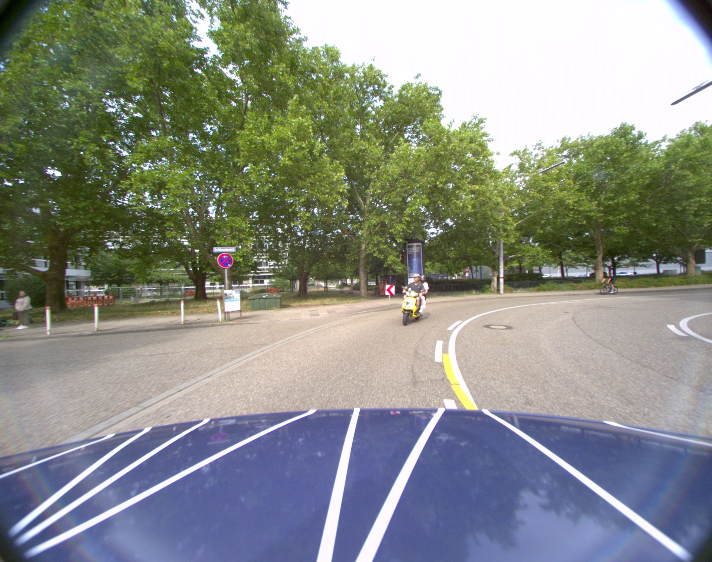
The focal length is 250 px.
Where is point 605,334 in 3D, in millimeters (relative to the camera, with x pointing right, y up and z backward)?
(6802, -1395, -6855)

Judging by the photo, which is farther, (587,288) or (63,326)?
(587,288)

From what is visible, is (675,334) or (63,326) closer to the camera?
(675,334)

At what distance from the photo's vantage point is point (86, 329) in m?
10.3

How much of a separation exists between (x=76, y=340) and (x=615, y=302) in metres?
24.1

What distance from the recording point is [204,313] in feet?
44.7

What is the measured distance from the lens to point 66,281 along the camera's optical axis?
53.1ft

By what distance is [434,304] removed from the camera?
1505 cm

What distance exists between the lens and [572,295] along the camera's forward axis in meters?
19.3

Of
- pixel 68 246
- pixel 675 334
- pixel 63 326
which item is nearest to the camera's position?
pixel 675 334

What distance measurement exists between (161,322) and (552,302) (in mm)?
21025

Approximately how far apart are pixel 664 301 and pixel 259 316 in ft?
68.6

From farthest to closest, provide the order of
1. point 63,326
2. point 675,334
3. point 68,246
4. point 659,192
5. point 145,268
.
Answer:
1. point 145,268
2. point 659,192
3. point 68,246
4. point 63,326
5. point 675,334

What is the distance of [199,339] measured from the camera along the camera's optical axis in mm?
7721

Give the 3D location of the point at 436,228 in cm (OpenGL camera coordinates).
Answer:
(690, 484, -2179)

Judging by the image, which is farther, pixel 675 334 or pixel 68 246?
pixel 68 246

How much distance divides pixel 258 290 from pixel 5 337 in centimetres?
4408

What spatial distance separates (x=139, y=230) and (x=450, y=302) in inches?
798

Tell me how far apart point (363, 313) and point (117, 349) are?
322 inches

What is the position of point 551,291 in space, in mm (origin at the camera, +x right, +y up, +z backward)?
(17381, -650, -22383)

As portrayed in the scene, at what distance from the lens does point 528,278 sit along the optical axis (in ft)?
99.4

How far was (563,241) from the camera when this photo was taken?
29747 mm

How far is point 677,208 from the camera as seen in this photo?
21.8 metres
